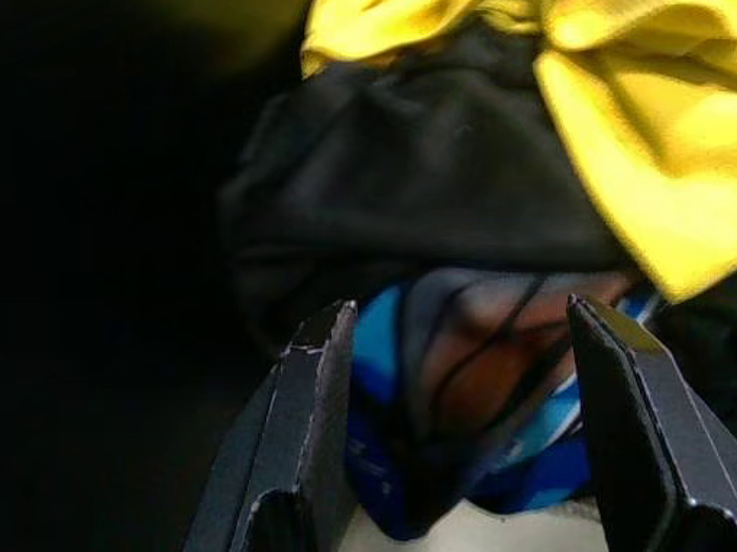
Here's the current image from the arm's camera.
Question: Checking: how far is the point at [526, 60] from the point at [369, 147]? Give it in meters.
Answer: 0.056 meters

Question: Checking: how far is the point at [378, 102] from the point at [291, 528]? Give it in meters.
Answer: 0.147 meters

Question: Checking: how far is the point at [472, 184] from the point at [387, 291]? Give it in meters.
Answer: 0.045 meters

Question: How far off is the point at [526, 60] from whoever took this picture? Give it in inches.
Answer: 6.9 inches

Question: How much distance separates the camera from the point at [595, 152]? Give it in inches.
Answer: 6.1 inches

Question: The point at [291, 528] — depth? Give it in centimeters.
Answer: 7.5 centimeters

